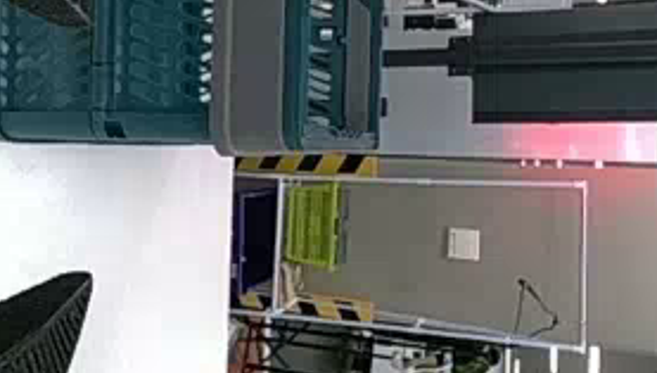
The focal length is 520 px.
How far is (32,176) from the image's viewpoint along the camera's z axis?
395 mm

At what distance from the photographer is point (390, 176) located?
2.293 meters

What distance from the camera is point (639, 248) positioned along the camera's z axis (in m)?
2.060

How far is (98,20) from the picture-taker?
317 mm

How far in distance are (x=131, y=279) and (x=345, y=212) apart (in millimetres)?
1762

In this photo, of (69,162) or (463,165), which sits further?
(463,165)

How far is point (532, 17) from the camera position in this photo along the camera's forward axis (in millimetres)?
1497

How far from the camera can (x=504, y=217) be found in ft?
7.157

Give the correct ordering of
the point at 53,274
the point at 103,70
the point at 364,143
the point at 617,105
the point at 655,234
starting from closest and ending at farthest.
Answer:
the point at 103,70 → the point at 53,274 → the point at 364,143 → the point at 617,105 → the point at 655,234

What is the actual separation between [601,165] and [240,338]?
1869 millimetres

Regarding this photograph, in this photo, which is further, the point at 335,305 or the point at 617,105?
the point at 335,305

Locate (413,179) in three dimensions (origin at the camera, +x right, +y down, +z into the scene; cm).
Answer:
(33.0, -3.2, 205.7)

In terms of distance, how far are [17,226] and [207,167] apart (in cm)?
30.7

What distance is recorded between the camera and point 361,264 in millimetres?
2337

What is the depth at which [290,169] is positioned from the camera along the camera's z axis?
2403mm

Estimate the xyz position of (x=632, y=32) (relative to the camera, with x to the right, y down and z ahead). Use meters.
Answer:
(0.795, -0.408, 1.376)

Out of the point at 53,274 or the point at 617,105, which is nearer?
the point at 53,274

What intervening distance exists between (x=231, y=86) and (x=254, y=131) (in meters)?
0.030

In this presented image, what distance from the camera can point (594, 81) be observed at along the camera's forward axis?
1.444 meters

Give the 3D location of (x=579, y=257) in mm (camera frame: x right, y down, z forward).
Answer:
(910, 254, 1962)

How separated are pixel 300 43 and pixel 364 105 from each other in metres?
0.300

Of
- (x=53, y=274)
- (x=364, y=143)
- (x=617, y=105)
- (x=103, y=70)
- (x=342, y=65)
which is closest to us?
(x=103, y=70)

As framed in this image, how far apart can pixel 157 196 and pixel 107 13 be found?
0.942 ft
